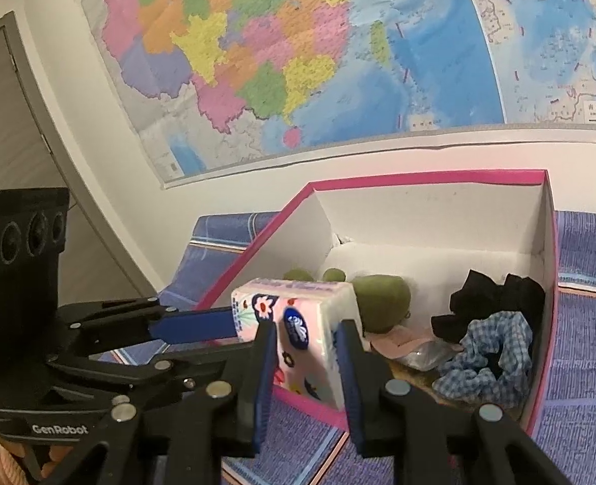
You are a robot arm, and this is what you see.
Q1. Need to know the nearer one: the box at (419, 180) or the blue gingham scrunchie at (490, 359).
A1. blue gingham scrunchie

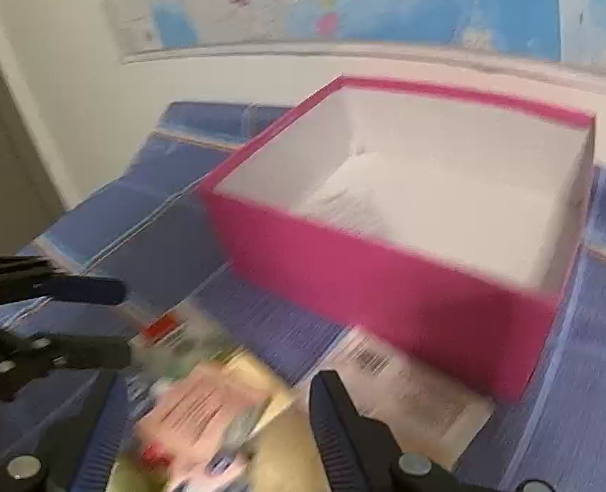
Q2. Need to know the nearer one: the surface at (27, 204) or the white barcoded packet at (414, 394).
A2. white barcoded packet at (414, 394)

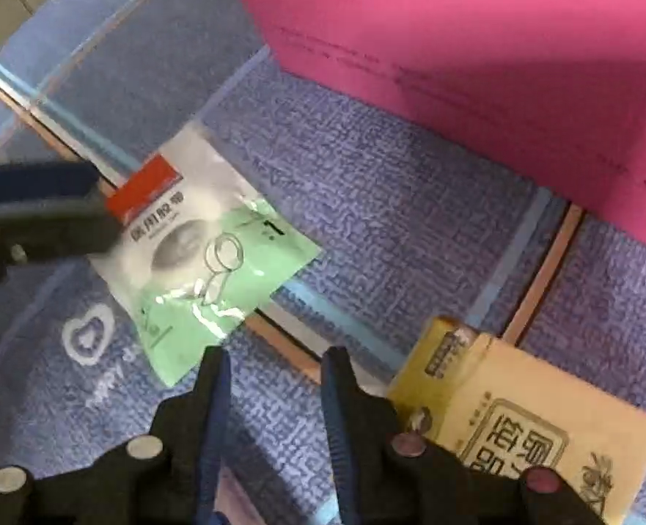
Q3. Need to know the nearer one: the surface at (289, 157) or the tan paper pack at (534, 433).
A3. tan paper pack at (534, 433)

